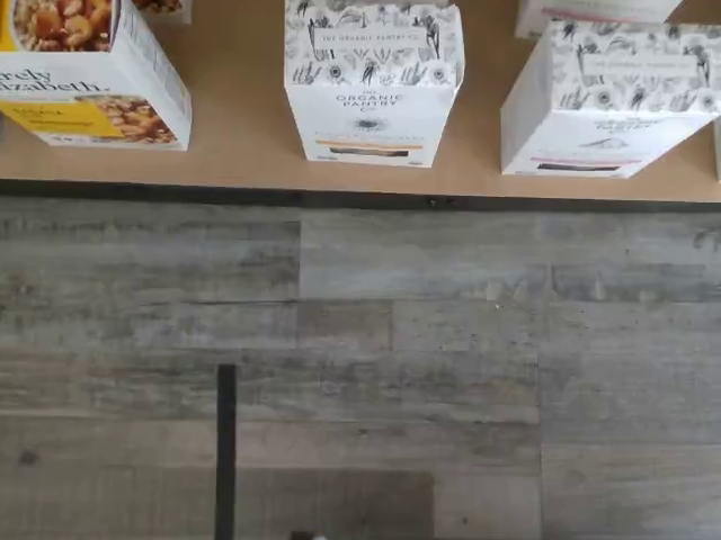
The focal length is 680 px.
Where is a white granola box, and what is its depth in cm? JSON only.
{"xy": [534, 17], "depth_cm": 62.9}
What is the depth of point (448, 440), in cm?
68.3
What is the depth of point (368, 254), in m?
0.708
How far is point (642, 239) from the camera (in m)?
0.710
